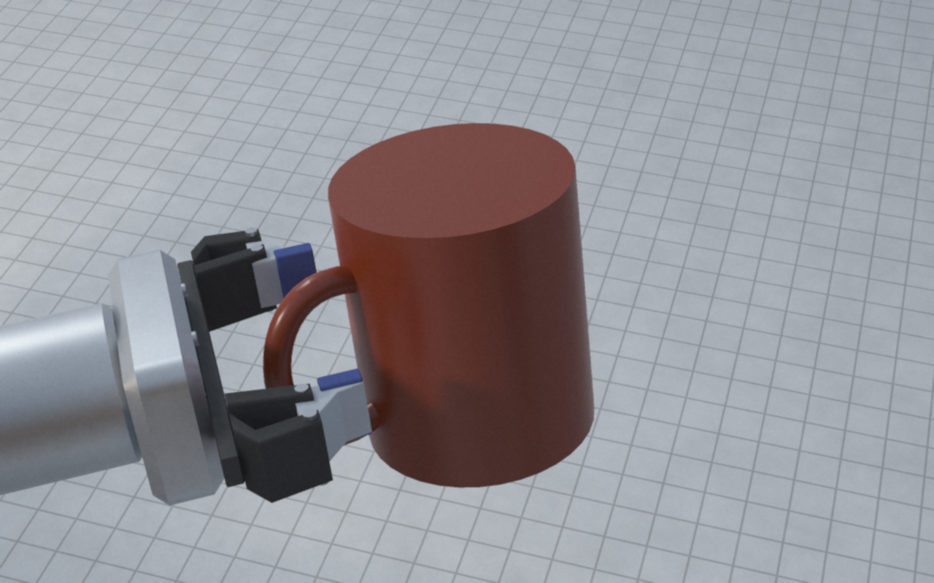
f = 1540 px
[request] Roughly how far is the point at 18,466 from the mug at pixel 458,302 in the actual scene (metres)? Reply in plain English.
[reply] Straight-line distance, the point at 18,466 to the mug at pixel 458,302: 0.15 metres.
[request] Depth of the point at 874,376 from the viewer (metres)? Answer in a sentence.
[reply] In this image, the depth of the point at 874,376 is roughly 1.96 metres.
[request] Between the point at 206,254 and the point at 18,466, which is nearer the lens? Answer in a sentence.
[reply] In the depth comparison of the point at 18,466 and the point at 206,254, the closer one is the point at 18,466.
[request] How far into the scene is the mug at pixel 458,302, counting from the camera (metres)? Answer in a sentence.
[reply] The depth at the mug at pixel 458,302 is 0.50 metres.
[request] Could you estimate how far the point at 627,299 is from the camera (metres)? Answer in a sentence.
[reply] The point at 627,299 lies at roughly 2.07 metres from the camera.
